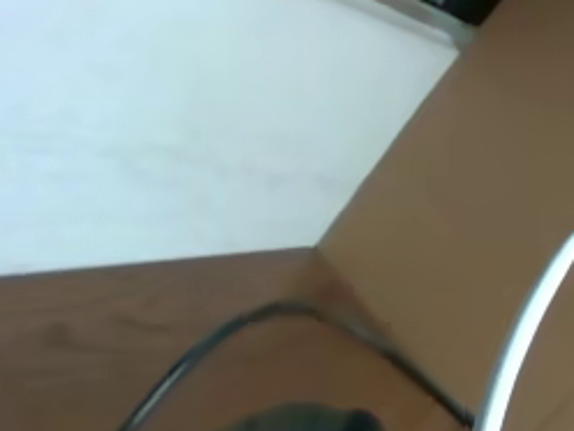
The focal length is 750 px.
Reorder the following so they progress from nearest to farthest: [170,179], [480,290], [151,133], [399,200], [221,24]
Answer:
[221,24] < [151,133] < [170,179] < [480,290] < [399,200]

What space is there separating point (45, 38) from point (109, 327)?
0.978 ft

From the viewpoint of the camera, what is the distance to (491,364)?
0.958 m

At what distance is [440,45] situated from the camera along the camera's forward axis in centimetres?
93.9

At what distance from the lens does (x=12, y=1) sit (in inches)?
22.22

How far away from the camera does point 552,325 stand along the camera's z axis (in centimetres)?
90.8

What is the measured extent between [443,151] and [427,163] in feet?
0.093

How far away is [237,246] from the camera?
99.0 centimetres

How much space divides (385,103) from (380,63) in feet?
0.270

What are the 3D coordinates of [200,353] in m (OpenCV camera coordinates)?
(-0.079, 0.134, 0.767)

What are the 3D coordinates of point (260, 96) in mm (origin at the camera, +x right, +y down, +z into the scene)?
(-23, -122, 800)

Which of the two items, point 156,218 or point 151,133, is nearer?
point 151,133

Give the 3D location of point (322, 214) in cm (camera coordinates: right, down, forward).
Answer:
(5.3, -0.1, 106.8)

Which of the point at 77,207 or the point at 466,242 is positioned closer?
the point at 77,207

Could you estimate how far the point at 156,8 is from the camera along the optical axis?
25.21 inches

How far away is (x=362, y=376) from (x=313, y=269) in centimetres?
19.7

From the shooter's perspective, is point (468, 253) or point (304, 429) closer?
point (304, 429)

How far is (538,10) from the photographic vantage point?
2.988ft

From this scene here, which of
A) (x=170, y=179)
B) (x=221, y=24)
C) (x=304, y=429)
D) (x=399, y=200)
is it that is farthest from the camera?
(x=399, y=200)

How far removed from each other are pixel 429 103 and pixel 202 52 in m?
0.398

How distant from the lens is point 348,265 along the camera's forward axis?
3.554 ft

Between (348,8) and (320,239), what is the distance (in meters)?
0.413

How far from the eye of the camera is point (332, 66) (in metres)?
0.838
